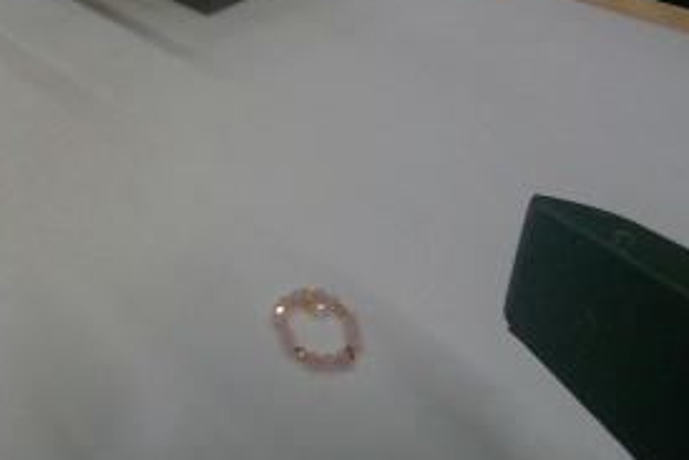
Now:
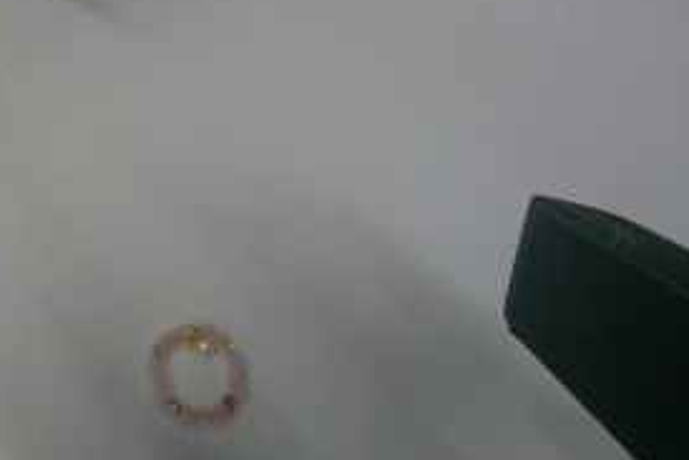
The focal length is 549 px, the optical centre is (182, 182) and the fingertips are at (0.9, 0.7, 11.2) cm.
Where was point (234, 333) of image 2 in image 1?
[343, 298]
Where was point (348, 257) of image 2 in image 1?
[435, 243]
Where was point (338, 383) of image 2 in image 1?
[443, 339]
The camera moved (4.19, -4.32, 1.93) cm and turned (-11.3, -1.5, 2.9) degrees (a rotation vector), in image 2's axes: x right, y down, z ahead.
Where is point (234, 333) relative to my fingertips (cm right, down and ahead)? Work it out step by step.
Same point in image 1: (343, 298)
Lens distortion: small
With the camera's turn undone = (343, 298) rotated by (11.3, 1.5, -2.9) degrees = (358, 180)
Shift in y = 180 − 333 = -153 px
Pixels from centre = 180 − 182 = -2 px
Depth = (focal length × move down − pixels from centre × move ahead) ÷ shift = (549 × (-4.32) − (-2) × 1.93) ÷ (-153) = (-2371.68 − (-3.86)) ÷ (-153) = -2367.82 ÷ (-153) = 15.5 cm
Right of the camera = (x − centre x) × depth ÷ focal length = (234 − 182) × 15.5 ÷ 549 = 1.5 cm
Down from the camera = (y − centre y) × depth ÷ focal length = (333 − 182) × 15.5 ÷ 549 = 4.3 cm
From the fingertips = (right, down, depth) − fingertips = (1.5, 4.3, 15.5) − (0.9, 0.7, 11.2) = (0.6, 3.6, 4.3) cm
Between the fingers? no
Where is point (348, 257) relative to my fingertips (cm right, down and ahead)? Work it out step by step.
Same point in image 1: (435, 243)
Lens distortion: small
With the camera's turn undone = (435, 243) rotated by (11.3, 1.5, -2.9) degrees = (453, 121)
Shift in y = 121 − 257 = -136 px
Pixels from centre = 121 − 182 = -61 px
Depth = (focal length × move down − pixels from centre × move ahead) ÷ shift = (549 × (-4.32) − (-61) × 1.93) ÷ (-136) = (-2371.68 − (-117.73)) ÷ (-136) = -2253.95 ÷ (-136) = 16.6 cm
Right of the camera = (x − centre x) × depth ÷ focal length = (348 − 182) × 16.6 ÷ 549 = 5.0 cm
Down from the camera = (y − centre y) × depth ÷ focal length = (257 − 182) × 16.6 ÷ 549 = 2.3 cm
From the fingertips = (right, down, depth) − fingertips = (5.0, 2.3, 16.6) − (0.9, 0.7, 11.2) = (4.1, 1.6, 5.4) cm
Between the fingers? no
